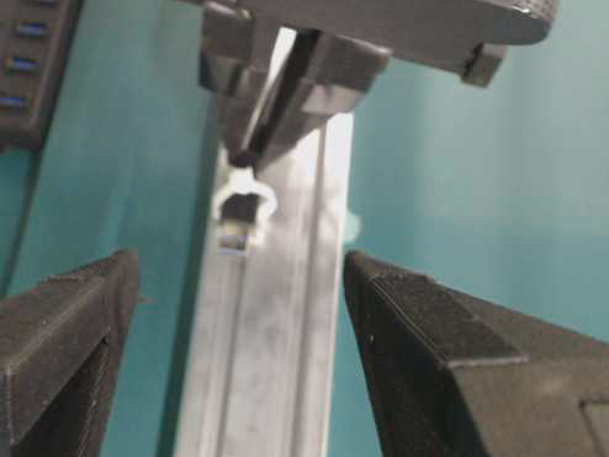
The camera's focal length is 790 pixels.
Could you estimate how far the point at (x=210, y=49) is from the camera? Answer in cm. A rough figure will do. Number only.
24
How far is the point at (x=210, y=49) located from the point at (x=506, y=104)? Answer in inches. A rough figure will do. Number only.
9
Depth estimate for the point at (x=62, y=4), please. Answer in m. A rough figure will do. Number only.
0.39
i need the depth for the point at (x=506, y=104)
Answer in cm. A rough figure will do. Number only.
42
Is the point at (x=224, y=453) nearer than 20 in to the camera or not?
yes
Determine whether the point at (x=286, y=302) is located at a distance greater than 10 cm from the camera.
yes
